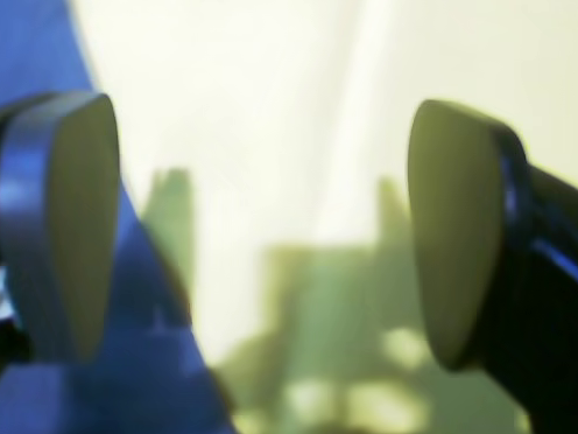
Question: In this picture, how far from the camera is point (x=330, y=323)?
A: 4.8 in
B: 2.9 in
C: 8.0 in
Answer: C

Question: Find the depth of point (x=57, y=69).
A: 1.2 in
B: 2.2 in
C: 7.1 in
D: 4.0 in
Answer: C

Question: How far back from the lens is point (x=267, y=95)?
A: 7.8 in
B: 32.7 in
C: 16.0 in
Answer: A

Question: Estimate, in the real 3D scene, the distance from point (x=393, y=417) to point (x=330, y=323).
A: 0.7 in
B: 1.0 in
C: 1.4 in
Answer: C

